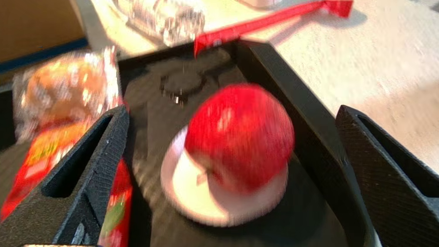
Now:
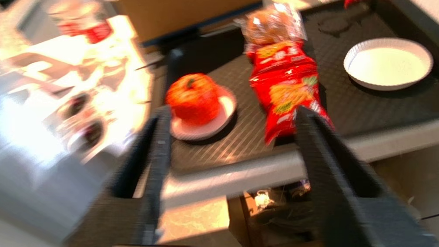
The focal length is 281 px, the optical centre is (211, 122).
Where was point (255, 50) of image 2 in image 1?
[35, 137]
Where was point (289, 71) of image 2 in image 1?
hidden
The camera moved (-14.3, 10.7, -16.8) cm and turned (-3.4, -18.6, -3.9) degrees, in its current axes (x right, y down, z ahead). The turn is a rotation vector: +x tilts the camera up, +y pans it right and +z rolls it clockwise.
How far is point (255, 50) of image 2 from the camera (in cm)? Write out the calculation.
Same point in image 1: (35, 137)
Lens distortion: small
Corrected for the turn = (35, 137) rotated by (3.4, 18.6, 3.9) degrees = (144, 112)
Shift in x = 144 - 255 = -111 px
Pixels from centre = 144 - 211 = -67 px
Depth = (focal length * move right - pixels from centre * move ahead) / shift = (281 * (-14.3) - (-67) * (-16.8)) / (-111) = (-4018.3 - 1125.6) / (-111) = -5143.9 / (-111) = 46.3 cm
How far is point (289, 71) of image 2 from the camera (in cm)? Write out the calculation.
Same point in image 1: hidden, so can't triangulate
Estimated depth ~ 39.1 cm
